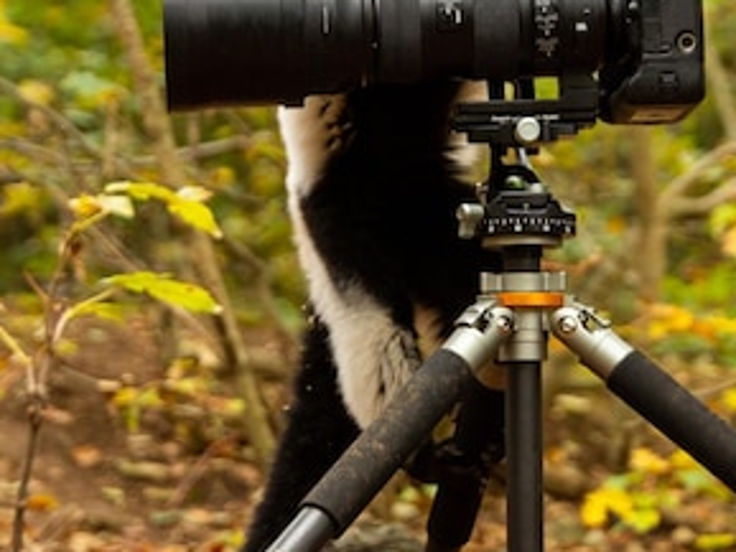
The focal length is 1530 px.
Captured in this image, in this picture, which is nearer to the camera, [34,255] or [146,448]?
[146,448]

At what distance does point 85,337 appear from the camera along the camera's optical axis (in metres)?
7.40

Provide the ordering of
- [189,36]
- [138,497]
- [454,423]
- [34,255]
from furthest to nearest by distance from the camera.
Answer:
[34,255] → [138,497] → [454,423] → [189,36]

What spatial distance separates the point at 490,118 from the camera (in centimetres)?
269

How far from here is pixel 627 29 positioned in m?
2.69

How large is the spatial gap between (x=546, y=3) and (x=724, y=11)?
5.13 meters

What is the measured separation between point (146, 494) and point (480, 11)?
3846 millimetres

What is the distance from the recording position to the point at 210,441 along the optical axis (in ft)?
21.3

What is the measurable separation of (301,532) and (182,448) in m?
4.17

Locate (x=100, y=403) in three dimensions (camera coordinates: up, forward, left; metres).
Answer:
(-0.56, 6.73, 1.18)

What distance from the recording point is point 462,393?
103 inches

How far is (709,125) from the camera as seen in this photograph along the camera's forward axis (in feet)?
32.8

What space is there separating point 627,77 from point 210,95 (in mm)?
731

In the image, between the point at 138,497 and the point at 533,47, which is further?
the point at 138,497

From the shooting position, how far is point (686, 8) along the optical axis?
2656 millimetres

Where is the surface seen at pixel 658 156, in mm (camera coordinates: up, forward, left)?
(539, 6868, -1306)

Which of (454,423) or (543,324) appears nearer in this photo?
(543,324)

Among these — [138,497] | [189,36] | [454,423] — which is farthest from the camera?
[138,497]

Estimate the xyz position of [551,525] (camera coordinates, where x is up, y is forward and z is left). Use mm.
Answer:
(-994, 6101, -731)

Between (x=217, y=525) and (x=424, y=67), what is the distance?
353 centimetres

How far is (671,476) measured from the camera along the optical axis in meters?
5.34

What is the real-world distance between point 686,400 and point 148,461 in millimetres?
4047

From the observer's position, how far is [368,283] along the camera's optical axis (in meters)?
3.47
